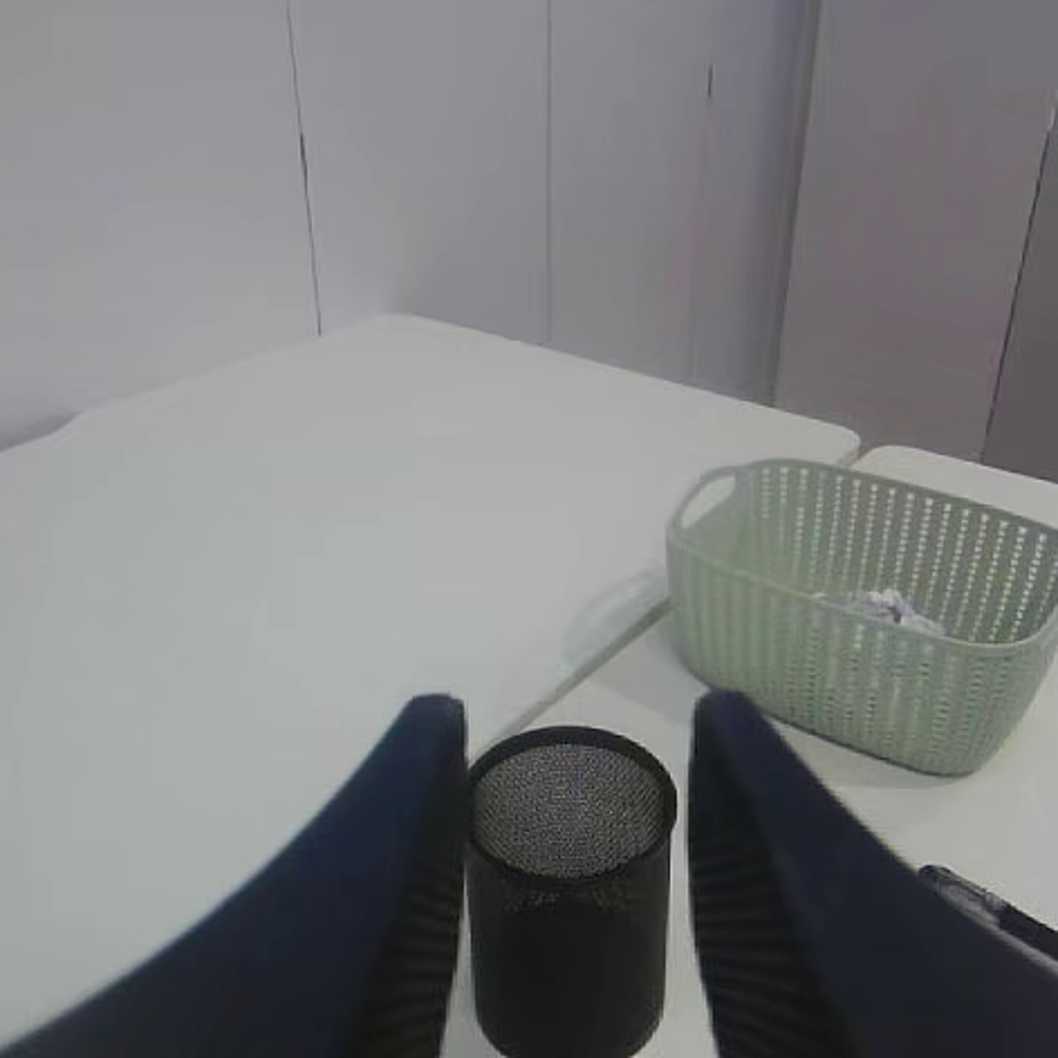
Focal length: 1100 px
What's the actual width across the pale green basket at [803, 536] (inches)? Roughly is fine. approximately 8 in
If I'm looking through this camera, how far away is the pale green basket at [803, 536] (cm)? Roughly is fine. approximately 72 cm
